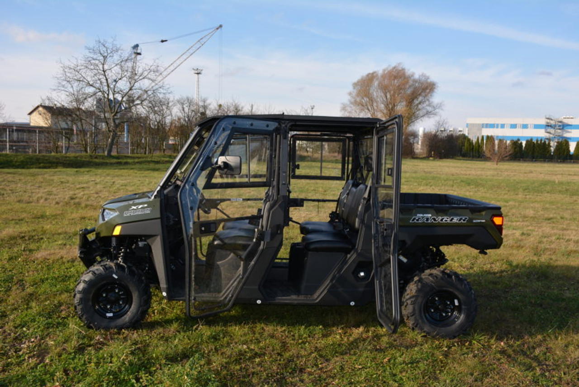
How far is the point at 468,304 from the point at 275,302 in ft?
6.01

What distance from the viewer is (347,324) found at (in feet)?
15.7

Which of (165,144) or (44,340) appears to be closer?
(44,340)

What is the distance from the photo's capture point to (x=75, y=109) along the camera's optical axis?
3509cm

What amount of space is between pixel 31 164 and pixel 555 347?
92.3 feet

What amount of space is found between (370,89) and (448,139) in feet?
73.5

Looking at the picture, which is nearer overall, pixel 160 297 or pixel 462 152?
pixel 160 297

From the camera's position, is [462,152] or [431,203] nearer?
[431,203]

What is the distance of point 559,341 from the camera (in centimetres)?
448

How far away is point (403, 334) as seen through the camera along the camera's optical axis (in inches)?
178

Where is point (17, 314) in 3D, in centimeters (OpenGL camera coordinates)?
(-281, -125, -476)

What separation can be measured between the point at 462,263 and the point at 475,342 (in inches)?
115

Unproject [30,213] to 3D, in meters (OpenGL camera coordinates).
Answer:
(-5.99, -0.46, -10.67)

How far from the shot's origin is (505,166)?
49500 mm

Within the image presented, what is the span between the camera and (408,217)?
446 cm

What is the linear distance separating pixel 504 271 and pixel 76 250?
6.61 metres

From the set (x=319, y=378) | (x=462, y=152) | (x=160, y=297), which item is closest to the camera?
(x=319, y=378)

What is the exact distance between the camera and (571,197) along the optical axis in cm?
1795

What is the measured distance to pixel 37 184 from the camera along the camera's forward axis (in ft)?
54.6

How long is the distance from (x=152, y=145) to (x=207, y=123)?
38297 mm

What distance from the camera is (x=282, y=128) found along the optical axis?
432 centimetres

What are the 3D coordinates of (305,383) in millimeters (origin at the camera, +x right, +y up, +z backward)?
(126, -1486, -3609)

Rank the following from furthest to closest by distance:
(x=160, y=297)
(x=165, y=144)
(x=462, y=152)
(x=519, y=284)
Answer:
(x=462, y=152) → (x=165, y=144) → (x=519, y=284) → (x=160, y=297)
